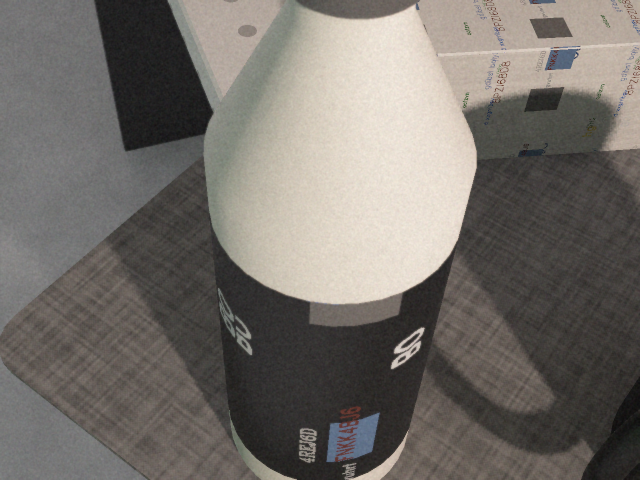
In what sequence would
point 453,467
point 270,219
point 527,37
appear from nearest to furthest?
1. point 270,219
2. point 453,467
3. point 527,37

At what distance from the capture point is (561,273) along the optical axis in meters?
0.359

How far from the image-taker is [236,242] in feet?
0.656

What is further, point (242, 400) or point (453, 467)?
point (453, 467)

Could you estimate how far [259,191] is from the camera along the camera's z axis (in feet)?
0.609

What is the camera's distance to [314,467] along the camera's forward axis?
0.273 meters

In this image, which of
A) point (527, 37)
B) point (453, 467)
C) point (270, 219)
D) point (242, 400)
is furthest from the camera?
point (527, 37)

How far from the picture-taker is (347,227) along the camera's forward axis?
0.600 feet

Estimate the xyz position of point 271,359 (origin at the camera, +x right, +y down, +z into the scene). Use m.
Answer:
(-0.013, 0.032, 0.229)

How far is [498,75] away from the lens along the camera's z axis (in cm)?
35.8

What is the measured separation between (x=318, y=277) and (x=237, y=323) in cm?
4.4

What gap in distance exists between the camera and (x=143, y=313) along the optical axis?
33.9 centimetres

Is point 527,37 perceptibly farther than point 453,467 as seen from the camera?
Yes

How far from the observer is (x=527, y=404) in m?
0.320

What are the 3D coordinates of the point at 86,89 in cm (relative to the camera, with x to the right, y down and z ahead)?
(-35.9, -23.1, 131.2)

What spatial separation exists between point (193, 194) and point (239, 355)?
15.1 centimetres

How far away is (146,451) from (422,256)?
0.154m

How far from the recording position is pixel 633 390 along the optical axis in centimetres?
29.9

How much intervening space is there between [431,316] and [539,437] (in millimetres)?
109

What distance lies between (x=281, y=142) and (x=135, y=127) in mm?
1065

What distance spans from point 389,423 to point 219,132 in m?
0.115

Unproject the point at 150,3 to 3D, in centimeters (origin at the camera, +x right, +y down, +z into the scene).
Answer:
(-21.0, -29.4, 106.1)

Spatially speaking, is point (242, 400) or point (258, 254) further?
point (242, 400)
